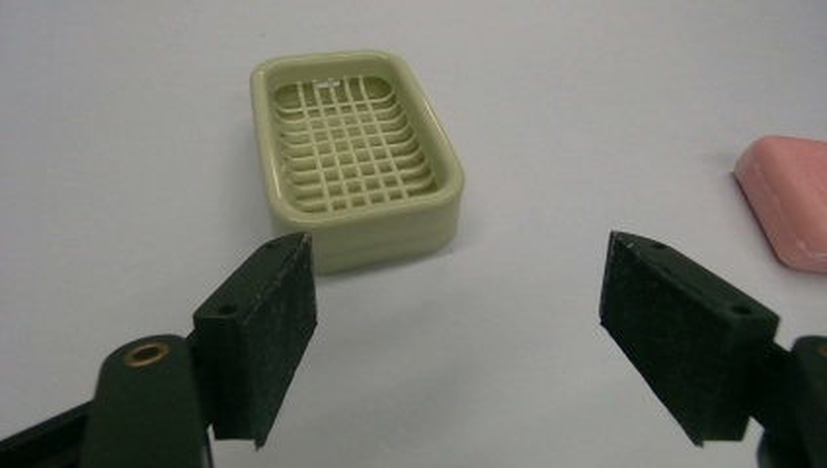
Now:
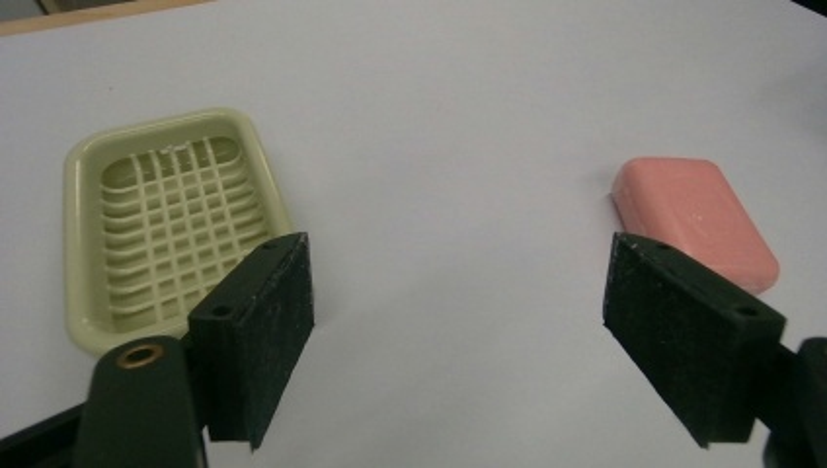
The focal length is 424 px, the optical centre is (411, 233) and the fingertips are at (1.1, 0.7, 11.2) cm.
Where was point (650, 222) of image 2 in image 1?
[784, 194]
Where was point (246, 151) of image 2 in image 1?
[406, 95]
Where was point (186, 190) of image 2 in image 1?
[345, 119]
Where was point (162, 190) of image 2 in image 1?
[324, 117]
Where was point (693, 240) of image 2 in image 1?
out of view
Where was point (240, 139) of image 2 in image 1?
[398, 82]
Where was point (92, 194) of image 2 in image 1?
[270, 108]
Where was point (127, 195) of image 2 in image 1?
[295, 115]
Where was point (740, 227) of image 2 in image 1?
out of view
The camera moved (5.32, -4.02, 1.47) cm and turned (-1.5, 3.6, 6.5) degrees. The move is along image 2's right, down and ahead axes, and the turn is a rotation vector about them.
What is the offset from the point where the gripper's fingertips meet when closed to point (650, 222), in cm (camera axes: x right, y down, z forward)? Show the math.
Same point in image 1: (784, 194)
Lens distortion: small
Without the rotation = (784, 194) rotated by (1.5, -3.6, -6.5) degrees = (734, 146)
Disparity in x = 734 − 650 = 84 px
Pixels from centre = 734 − 411 = 323 px
Depth = (focal length × move right − pixels from centre × move ahead) ÷ disparity = (424 × 5.32 − 323 × 1.47) ÷ 84 = (2255.68 − 474.81) ÷ 84 = 1780.87 ÷ 84 = 21.2 cm
Right of the camera ≈ 12.1 cm
Down from the camera ≈ -0.5 cm
Offset = (right, down, depth) − fingertips = (12.1, -0.5, 21.2) − (1.1, 0.7, 11.2) = (11.0, -1.2, 10.0) cm
Would closing now pinch that exact spot? no
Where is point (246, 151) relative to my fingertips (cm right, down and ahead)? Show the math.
Same point in image 1: (406, 95)
Lens distortion: small
Without the rotation = (406, 95) rotated by (1.5, -3.6, -6.5) degrees = (363, 85)
Disparity in x = 363 − 246 = 117 px
Pixels from centre = 363 − 411 = -48 px
Depth = (focal length × move right − pixels from centre × move ahead) ÷ disparity = (424 × 5.32 − (-48) × 1.47) ÷ 117 = (2255.68 − (-70.56)) ÷ 117 = 2326.24 ÷ 117 = 19.9 cm
Right of the camera = (x − centre x) × depth ÷ focal length = (246 − 411) × 19.9 ÷ 424 = -7.7 cm
Down from the camera = (y − centre y) × depth ÷ focal length = (151 − 233) × 19.9 ÷ 424 = -3.8 cm
Offset = (right, down, depth) − fingertips = (-7.7, -3.8, 19.9) − (1.1, 0.7, 11.2) = (-8.8, -4.5, 8.7) cm
Would closing now pinch that exact spot? no
